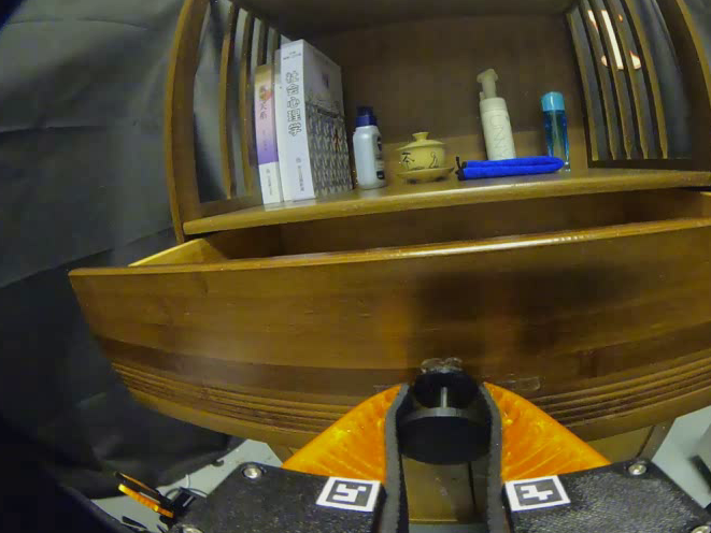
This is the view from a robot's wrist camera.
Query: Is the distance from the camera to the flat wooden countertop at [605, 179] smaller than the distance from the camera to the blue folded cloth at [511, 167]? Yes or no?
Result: Yes.
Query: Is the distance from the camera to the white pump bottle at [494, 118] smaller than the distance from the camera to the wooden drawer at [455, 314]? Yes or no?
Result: No.
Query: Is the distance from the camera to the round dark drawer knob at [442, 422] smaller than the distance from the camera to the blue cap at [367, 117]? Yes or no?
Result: Yes.
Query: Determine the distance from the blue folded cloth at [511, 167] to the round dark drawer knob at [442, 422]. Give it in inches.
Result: About 16 in.
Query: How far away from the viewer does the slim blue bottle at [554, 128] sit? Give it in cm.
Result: About 42 cm.
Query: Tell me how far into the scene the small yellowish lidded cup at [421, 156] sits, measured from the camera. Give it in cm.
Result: About 47 cm.
